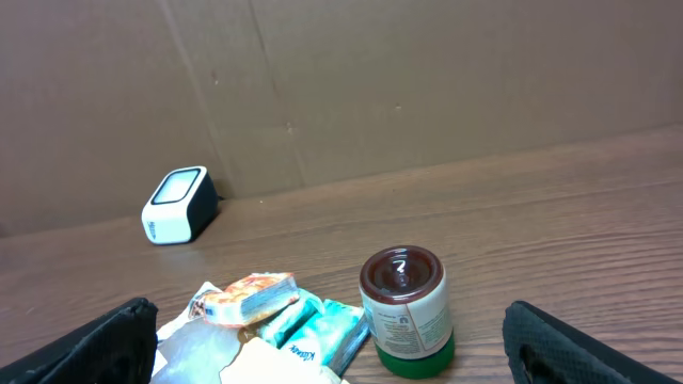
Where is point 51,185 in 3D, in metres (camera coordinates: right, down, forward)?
(-0.621, -0.012, 0.742)

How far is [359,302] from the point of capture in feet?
1.158

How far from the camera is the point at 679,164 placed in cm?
43.6

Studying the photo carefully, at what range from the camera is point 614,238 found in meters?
0.349

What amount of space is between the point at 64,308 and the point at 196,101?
0.371 meters

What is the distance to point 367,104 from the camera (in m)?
0.574

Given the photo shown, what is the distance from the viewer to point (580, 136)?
55.5 centimetres

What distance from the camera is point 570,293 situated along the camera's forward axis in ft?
0.986

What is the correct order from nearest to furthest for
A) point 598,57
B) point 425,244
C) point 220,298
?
point 220,298
point 425,244
point 598,57

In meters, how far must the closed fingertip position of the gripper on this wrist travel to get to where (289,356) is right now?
0.211

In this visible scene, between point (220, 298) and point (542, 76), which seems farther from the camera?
point (542, 76)

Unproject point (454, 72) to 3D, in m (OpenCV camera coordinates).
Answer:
(0.179, -0.184, 0.535)

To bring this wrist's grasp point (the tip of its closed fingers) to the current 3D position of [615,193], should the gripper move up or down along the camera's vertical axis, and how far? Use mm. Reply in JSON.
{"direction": "up", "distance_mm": 31}

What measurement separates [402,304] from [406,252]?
4.8 cm

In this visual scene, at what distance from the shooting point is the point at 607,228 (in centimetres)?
36.2

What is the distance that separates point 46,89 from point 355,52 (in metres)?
0.584

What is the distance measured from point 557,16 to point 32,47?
0.860 meters

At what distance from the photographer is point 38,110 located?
0.665 metres

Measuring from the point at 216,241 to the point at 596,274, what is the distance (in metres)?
0.486

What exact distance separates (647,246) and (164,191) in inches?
25.66

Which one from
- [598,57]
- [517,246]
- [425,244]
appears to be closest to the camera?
[517,246]

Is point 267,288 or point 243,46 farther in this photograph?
point 243,46

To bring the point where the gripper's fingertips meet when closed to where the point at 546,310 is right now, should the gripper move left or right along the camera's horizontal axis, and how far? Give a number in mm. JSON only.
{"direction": "right", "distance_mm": 178}

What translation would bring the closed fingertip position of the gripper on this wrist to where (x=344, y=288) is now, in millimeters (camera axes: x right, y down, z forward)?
(6, 72, 284)

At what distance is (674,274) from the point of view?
294mm

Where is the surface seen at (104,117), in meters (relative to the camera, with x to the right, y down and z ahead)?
(-0.445, -0.139, 0.652)
